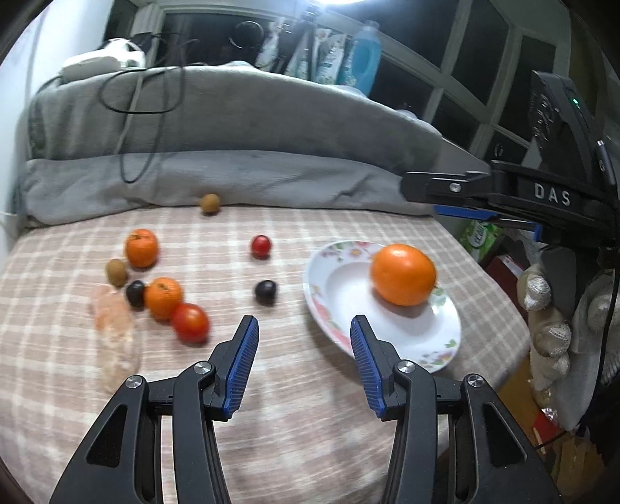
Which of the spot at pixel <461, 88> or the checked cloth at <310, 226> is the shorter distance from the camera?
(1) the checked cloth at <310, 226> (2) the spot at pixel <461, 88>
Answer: 1
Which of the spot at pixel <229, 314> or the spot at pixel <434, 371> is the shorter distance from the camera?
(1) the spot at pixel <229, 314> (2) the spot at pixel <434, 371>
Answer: 2
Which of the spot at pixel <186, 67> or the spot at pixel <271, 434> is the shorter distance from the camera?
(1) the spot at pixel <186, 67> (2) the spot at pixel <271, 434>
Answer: 2
